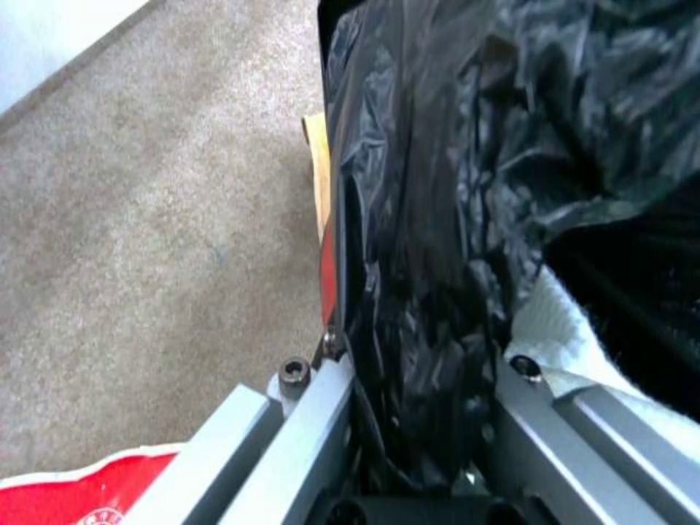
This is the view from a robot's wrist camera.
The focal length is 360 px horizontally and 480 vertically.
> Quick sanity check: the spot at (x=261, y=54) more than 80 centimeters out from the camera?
no
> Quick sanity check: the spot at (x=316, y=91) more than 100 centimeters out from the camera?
no
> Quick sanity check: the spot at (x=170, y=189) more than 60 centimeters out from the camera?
no
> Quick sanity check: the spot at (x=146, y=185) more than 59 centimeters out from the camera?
no
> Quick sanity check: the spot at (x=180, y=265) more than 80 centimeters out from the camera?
no
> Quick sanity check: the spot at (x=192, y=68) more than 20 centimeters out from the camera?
yes
